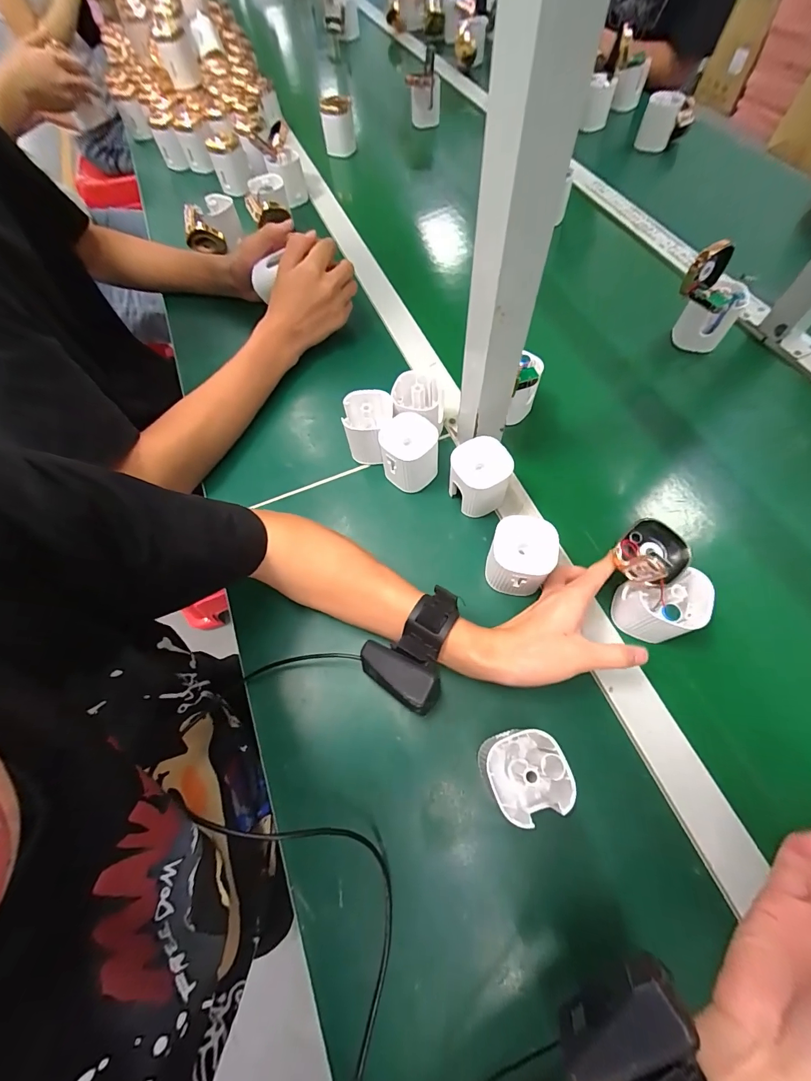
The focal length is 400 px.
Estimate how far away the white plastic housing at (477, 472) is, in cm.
41.0
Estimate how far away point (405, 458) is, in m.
0.40
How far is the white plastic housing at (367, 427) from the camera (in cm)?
44.4
